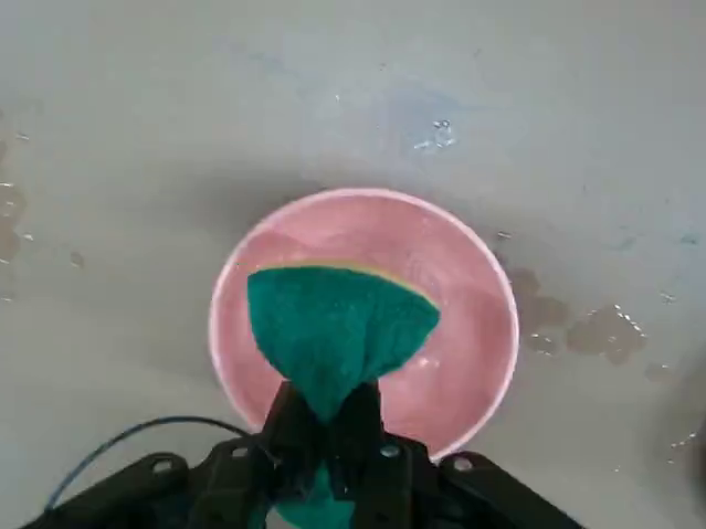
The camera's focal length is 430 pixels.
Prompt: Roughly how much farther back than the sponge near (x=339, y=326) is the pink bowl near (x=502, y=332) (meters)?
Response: 0.061 m

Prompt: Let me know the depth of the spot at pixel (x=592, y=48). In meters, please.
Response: 0.203 m

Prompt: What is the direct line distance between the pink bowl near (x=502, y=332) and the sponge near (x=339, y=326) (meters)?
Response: 0.095 m

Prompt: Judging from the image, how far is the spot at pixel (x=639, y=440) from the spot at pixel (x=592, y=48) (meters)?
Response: 0.223 m

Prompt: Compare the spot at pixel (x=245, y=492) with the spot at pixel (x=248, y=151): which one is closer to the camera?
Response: The spot at pixel (x=245, y=492)

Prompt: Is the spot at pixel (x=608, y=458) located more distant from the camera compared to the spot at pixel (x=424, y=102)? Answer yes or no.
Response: Yes

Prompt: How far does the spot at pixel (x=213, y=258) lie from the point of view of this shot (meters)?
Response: 0.238 m

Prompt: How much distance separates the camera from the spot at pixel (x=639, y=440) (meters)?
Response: 0.252 m

